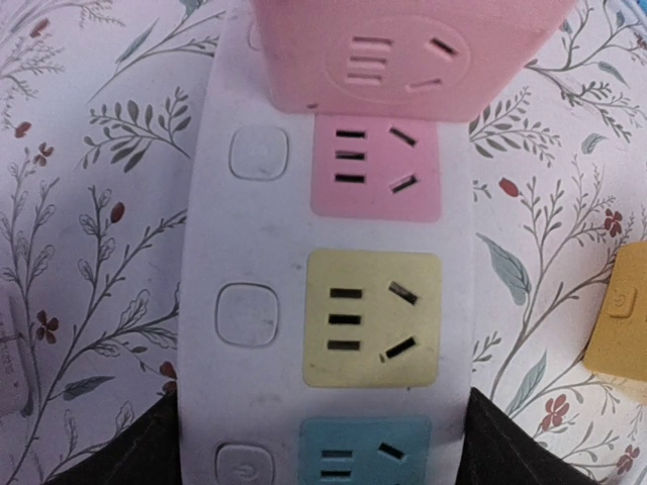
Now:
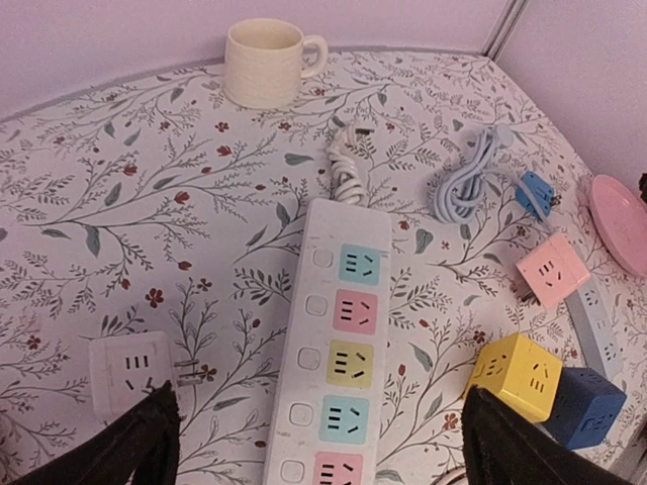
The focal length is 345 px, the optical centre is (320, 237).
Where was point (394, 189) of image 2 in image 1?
out of view
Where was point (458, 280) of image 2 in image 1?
[565, 100]
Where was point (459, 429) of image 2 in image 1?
[568, 426]
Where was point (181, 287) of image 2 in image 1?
[14, 169]
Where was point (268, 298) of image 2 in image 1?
[142, 154]
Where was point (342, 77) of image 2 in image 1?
out of view
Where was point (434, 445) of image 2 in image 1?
hidden
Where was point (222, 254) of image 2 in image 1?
[76, 90]
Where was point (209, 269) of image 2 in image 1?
[54, 123]
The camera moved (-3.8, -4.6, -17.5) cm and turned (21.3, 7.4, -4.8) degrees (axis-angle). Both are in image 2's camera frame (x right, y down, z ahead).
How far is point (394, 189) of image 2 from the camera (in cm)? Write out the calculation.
Match in image 1: out of view, so can't triangulate
Estimated depth: about 37.3 cm
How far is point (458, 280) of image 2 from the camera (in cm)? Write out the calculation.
Match in image 1: (565, 100)
Lens distortion: too large to triangulate
Estimated depth: about 33.0 cm
